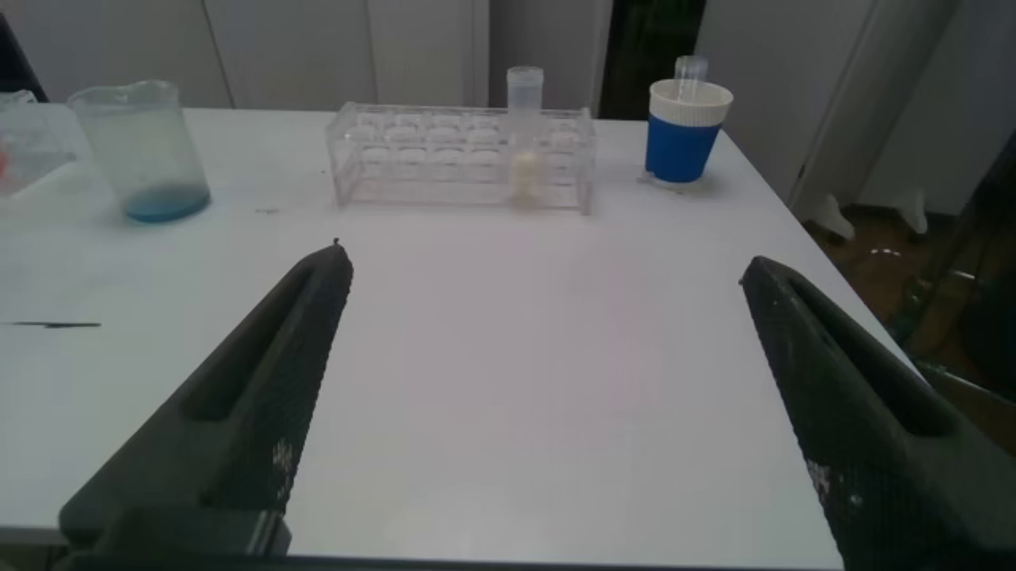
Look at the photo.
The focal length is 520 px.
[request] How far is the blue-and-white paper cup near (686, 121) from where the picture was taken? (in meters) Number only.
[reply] 0.480
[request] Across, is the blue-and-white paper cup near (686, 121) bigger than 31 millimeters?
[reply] Yes.
